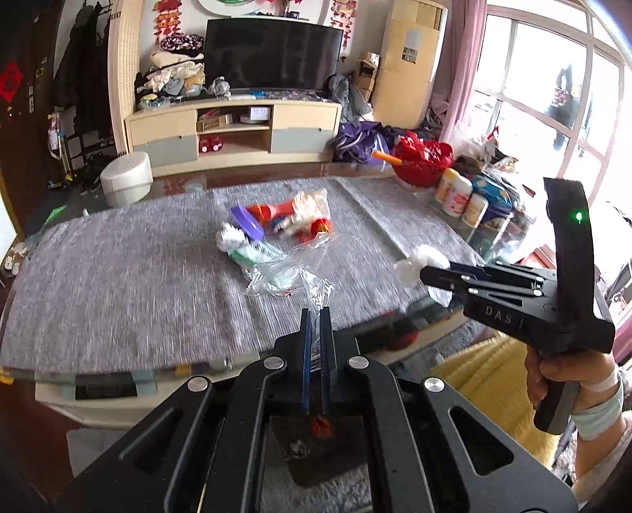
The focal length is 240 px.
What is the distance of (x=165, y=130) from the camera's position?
118.3cm

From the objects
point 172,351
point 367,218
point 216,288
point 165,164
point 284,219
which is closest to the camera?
point 172,351

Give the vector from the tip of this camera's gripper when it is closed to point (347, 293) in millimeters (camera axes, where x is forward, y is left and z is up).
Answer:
(214, -44, -22)

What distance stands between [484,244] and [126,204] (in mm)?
910

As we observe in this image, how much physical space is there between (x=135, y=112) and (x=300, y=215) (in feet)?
5.534

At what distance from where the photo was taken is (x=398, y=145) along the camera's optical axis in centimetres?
68.6

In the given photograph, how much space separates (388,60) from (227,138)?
4.855 feet

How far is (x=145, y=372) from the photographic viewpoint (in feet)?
0.674

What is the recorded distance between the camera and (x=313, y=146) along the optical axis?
1.658 metres

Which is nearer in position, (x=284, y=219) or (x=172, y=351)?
(x=172, y=351)

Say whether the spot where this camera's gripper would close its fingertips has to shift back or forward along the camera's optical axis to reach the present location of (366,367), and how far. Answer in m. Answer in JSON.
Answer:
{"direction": "back", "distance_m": 0.058}

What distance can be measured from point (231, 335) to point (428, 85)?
7.162ft

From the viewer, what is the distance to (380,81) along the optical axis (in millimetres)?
1611

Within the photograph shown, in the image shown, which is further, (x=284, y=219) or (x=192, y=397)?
(x=284, y=219)

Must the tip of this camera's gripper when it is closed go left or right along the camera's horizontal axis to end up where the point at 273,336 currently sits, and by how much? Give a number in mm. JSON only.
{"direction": "left", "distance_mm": 52}

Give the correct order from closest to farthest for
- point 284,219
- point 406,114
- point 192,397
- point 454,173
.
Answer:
point 192,397
point 284,219
point 454,173
point 406,114

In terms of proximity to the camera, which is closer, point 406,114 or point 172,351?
point 172,351

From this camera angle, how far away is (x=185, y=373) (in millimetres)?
223

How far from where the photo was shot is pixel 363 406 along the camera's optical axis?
63mm

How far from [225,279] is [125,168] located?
117.9 cm

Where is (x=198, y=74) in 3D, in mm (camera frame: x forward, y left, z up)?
(1221, 838, 1272)

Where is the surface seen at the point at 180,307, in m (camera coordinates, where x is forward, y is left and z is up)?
(0.282, 0.182, -0.071)

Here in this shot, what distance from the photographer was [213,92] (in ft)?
4.400

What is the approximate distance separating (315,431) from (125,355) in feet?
1.504

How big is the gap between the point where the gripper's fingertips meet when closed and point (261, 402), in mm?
75

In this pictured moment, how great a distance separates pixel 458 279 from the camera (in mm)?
168

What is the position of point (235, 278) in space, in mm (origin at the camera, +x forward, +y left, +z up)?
(335, 117, -34)
